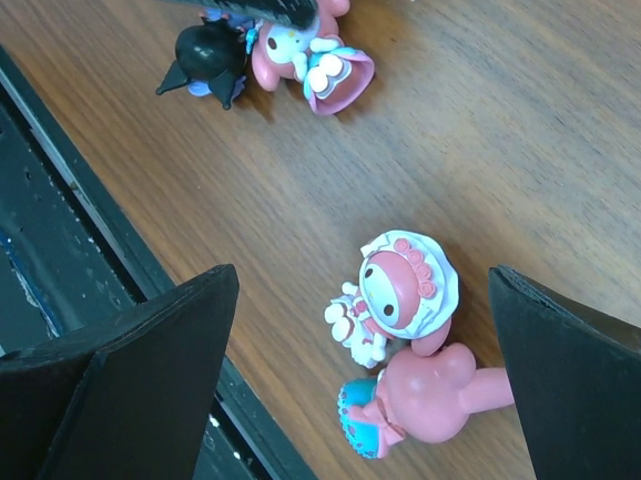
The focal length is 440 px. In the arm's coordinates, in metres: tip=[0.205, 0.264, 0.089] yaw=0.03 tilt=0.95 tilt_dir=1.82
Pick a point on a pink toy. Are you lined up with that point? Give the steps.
Pink toy: at (419, 397)
Going straight down, the gripper lands at: (389, 265)
Error right in the image ≈ 0.013 m
Error up in the image ≈ -0.055 m
Image right, in the arm's axes = (cos(yaw), sin(yaw)) = (cos(0.03), sin(0.03)) = (1.000, 0.030)
Image up, in the arm's axes = (-sin(yaw), cos(yaw)) = (-0.030, 1.000)
Move = error right × image right + error up × image up = 0.013 × (1.000, 0.030) + (-0.055) × (-0.030, 1.000) = (0.015, -0.055) m
New position = tip + move = (0.205, 0.264) + (0.015, -0.055) = (0.220, 0.209) m
Length of the move = √(0.015² + (-0.055)²) = 0.057 m
Lined up (within 0.02 m)? 0.057 ≥ 0.02, so no
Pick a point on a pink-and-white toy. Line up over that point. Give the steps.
Pink-and-white toy: at (405, 297)
Going straight down, the gripper lands at: (389, 265)
Error right in the image ≈ 0.009 m
Error up in the image ≈ -0.013 m
Image right, in the arm's axes = (cos(yaw), sin(yaw)) = (cos(0.03), sin(0.03)) = (1.000, 0.030)
Image up, in the arm's axes = (-sin(yaw), cos(yaw)) = (-0.030, 1.000)
Move = error right × image right + error up × image up = 0.009 × (1.000, 0.030) + (-0.013) × (-0.030, 1.000) = (0.009, -0.013) m
New position = tip + move = (0.205, 0.264) + (0.009, -0.013) = (0.214, 0.251) m
Length of the move = √(0.009² + (-0.013)²) = 0.016 m
Lined up already (within 0.02 m)? 0.016 < 0.02, so yes
